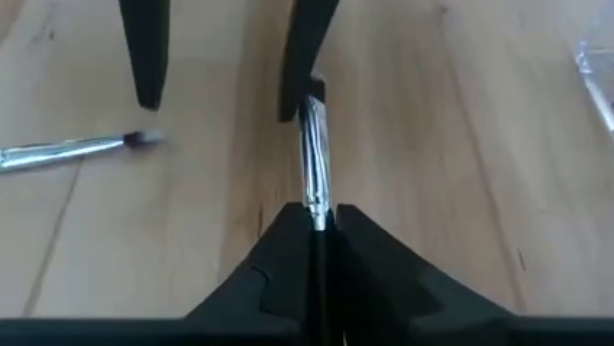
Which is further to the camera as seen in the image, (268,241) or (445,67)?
(445,67)

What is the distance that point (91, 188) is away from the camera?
0.13m

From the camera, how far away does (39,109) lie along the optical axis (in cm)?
14.5

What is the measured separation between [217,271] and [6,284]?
0.173 ft

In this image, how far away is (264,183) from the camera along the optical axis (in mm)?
137

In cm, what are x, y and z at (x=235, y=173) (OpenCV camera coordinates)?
(-2.1, 0.0, 13.8)

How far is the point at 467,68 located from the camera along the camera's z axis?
0.17 m

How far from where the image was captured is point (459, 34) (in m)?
0.18

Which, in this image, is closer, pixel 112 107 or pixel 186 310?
pixel 186 310

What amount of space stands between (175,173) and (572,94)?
137mm

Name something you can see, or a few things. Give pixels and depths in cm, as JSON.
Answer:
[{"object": "silvery ferrule", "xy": [313, 152], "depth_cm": 14.3}]

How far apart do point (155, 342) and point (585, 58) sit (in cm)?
19.1

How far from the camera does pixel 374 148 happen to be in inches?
5.81

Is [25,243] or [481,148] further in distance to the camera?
[481,148]

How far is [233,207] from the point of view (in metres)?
0.13

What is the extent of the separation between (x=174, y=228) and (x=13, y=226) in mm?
43

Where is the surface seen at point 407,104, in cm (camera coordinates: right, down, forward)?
(3.3, -2.3, 15.8)

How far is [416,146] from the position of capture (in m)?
0.15
